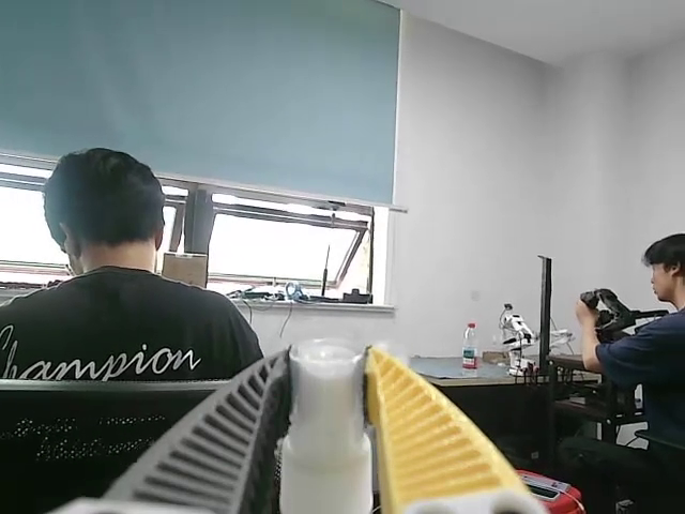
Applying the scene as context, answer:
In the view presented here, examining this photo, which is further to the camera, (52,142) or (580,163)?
(580,163)

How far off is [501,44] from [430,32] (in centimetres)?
49.4

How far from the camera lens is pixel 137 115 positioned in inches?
75.60

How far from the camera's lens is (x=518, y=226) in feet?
8.997

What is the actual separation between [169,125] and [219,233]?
0.493 meters

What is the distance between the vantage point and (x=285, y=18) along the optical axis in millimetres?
2198

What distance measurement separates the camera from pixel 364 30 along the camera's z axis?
2.383m

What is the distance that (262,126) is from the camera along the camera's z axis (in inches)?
83.68

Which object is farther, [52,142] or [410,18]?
[410,18]

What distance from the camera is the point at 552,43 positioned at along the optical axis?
2.728 meters

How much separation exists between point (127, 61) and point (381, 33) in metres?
1.217

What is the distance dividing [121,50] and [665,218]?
2.633 m

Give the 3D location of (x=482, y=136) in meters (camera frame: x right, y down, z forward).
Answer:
(0.810, -0.646, 2.684)

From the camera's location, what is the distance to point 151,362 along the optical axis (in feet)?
2.104

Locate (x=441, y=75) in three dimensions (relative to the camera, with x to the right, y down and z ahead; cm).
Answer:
(56.5, -95.2, 259.8)

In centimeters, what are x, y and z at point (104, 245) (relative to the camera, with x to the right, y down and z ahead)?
(-34.9, -1.1, 73.0)

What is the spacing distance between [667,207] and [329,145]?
1735 mm

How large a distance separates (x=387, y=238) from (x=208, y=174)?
91.1cm

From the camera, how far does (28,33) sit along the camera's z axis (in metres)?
1.780

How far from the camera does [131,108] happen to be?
191.2cm
